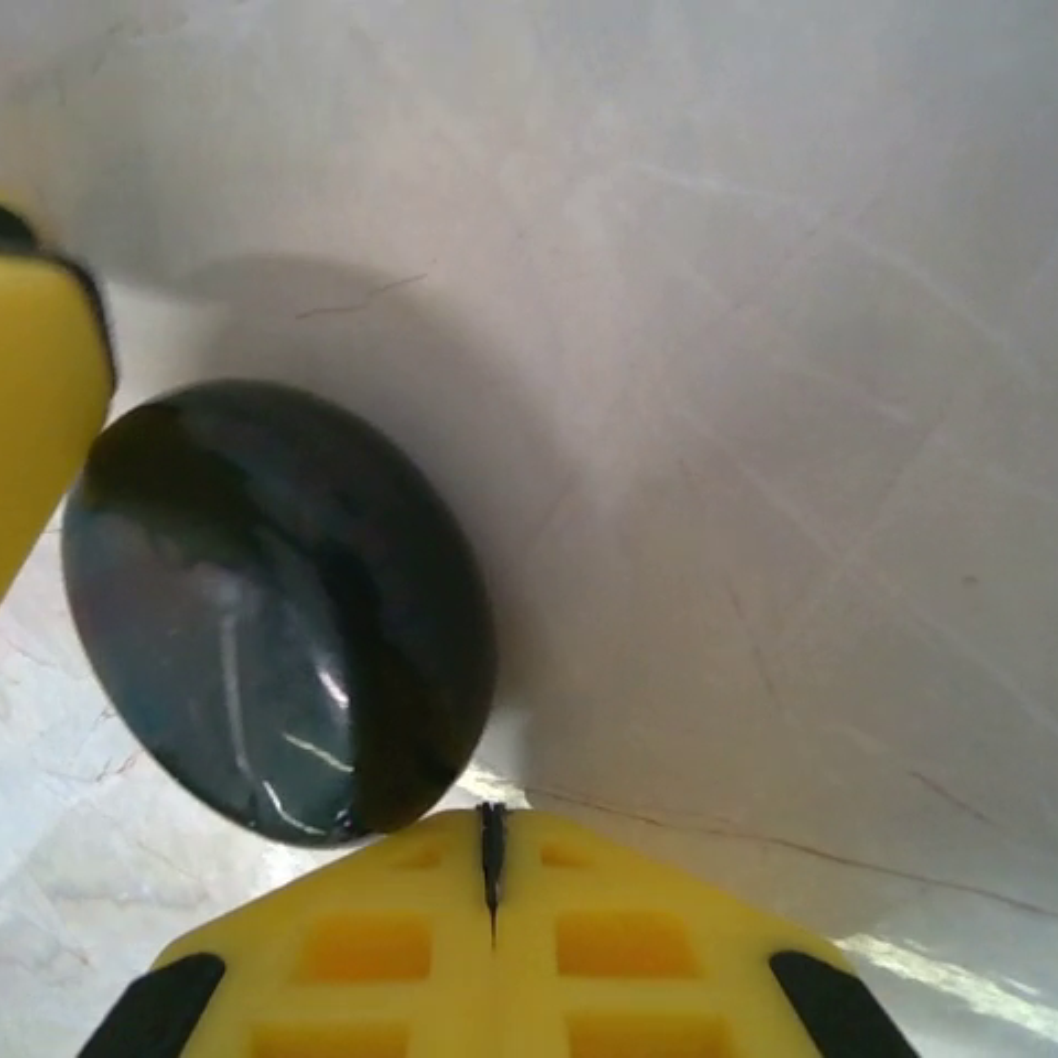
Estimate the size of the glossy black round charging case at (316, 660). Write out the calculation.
Actual size ~ 4.6 cm
Opposite edges: (145, 403), (420, 816)
Size in the image = sqrt((420 - 145)**2 + (816 - 403)**2) = 496 px
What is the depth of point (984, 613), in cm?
6.3
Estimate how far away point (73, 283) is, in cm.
7.6
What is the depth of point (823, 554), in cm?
6.7
